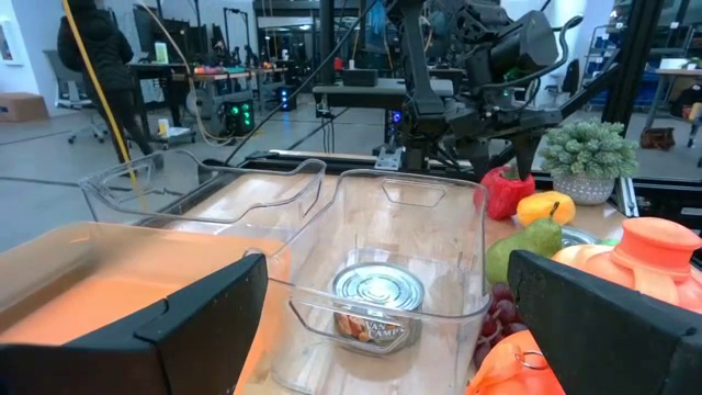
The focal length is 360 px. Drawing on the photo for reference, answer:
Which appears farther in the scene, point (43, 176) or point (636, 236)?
point (43, 176)

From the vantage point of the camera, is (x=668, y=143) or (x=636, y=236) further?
(x=668, y=143)

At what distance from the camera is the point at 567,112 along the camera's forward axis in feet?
2.111

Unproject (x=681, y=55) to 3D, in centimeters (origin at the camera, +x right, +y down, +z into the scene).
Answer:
(327.9, -146.7, 352.7)

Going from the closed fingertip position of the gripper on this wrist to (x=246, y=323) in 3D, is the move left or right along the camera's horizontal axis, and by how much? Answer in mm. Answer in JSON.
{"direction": "left", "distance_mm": 38}

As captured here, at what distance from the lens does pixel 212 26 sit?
3953 millimetres

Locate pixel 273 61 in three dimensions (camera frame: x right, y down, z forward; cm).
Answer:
(-99.1, -172.3, 436.2)

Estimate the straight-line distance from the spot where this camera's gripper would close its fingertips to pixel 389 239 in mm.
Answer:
380

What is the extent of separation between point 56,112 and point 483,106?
5.636 m

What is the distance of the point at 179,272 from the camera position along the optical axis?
0.364 metres

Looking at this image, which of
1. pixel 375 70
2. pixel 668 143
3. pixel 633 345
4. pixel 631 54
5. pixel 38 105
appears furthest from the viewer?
pixel 38 105

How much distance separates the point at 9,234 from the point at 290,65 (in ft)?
10.590

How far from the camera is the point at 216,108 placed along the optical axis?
163.82 inches

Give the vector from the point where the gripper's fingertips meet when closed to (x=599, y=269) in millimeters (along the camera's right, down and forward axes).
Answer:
(160, 28, 134)

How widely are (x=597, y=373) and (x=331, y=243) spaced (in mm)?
412

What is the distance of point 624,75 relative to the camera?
60.3cm

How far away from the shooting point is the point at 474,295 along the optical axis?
1.215 feet

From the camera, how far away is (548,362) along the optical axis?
8.8 centimetres

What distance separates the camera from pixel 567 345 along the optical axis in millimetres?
81

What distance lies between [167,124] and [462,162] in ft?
13.285

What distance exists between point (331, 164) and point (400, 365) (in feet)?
1.811

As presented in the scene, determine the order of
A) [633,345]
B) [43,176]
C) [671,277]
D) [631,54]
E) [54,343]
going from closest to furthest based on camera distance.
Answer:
[633,345] < [671,277] < [54,343] < [631,54] < [43,176]

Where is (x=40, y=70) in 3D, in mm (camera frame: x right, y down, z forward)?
(-3783, -1579, 4237)

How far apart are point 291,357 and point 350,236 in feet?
0.730

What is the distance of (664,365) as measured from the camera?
58mm

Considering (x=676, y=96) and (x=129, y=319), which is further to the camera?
(x=676, y=96)

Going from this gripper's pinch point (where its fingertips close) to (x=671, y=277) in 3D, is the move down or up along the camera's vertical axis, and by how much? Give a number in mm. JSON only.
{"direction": "down", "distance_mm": 28}
